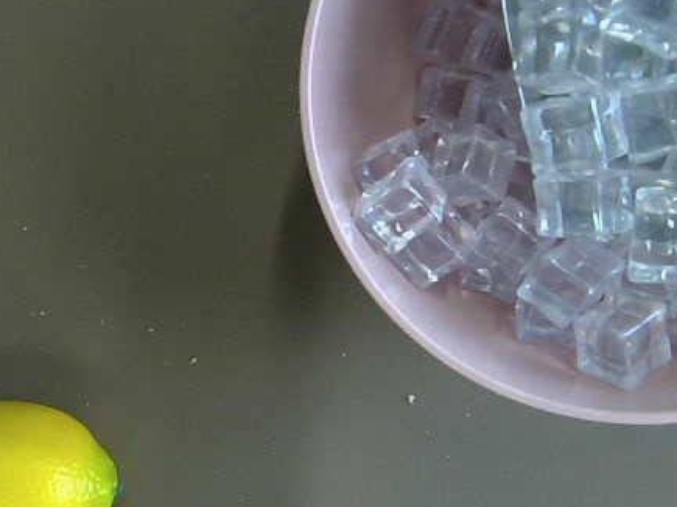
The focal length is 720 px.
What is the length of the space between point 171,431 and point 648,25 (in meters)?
0.253

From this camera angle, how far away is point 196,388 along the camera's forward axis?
0.329 m

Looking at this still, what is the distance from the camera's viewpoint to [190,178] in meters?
0.322

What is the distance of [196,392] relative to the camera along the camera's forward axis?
1.081ft

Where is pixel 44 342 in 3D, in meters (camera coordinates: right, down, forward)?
(-0.138, 0.042, 0.330)

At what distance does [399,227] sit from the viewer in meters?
0.250

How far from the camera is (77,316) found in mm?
328

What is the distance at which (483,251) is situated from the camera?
263 millimetres

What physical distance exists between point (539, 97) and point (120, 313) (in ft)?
0.673

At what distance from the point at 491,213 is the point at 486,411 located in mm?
107

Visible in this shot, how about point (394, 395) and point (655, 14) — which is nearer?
point (655, 14)

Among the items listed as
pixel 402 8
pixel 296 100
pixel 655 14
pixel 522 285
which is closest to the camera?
pixel 655 14

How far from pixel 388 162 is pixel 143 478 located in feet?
0.629

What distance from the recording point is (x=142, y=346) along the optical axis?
1.078ft

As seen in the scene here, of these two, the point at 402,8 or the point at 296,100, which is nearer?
the point at 402,8

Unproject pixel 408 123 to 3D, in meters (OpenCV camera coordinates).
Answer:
(0.029, -0.054, 0.301)

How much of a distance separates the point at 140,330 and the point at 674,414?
0.219 m

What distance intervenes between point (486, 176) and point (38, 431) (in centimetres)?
20.6

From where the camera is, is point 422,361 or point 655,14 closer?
point 655,14

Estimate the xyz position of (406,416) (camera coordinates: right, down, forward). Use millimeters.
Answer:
(31, 73, 328)

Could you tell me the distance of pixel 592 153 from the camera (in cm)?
22.9

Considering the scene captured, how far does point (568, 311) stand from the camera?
0.805 ft

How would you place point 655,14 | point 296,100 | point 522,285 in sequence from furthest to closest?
1. point 296,100
2. point 522,285
3. point 655,14
